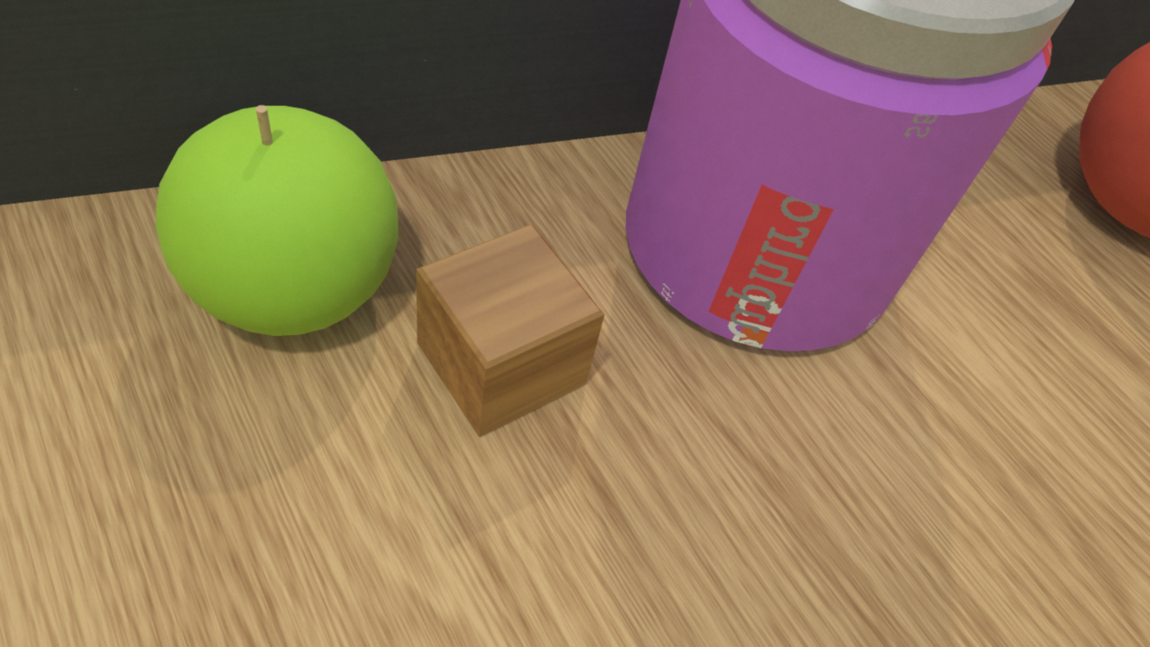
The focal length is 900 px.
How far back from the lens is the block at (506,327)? 8.6 in
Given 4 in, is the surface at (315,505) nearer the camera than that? no
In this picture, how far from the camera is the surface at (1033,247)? 12.3 in
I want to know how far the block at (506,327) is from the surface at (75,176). 5.6 in
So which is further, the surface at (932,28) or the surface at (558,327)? the surface at (558,327)
